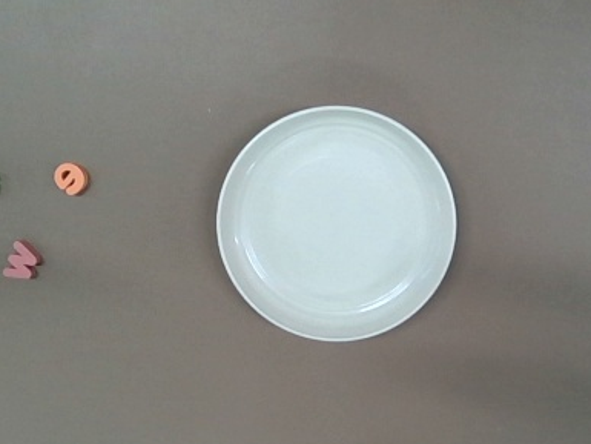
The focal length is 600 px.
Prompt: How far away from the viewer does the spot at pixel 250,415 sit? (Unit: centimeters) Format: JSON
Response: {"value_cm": 55.9}

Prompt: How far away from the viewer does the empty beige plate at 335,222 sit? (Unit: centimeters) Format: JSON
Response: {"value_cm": 51.1}

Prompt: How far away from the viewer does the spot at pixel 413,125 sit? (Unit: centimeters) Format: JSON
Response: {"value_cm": 49.5}

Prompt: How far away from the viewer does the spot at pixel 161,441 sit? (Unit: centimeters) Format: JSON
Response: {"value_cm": 57.4}

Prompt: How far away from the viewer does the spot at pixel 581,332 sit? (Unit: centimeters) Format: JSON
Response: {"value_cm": 50.9}

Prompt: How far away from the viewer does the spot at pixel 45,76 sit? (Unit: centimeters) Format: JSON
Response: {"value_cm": 52.0}

